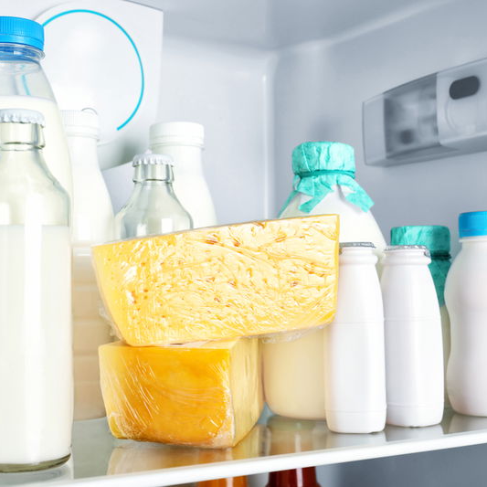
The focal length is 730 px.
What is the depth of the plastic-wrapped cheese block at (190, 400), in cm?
63.0
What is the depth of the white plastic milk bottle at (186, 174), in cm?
88.6
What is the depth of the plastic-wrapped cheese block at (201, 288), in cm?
65.2
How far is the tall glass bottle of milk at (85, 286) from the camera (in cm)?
78.2
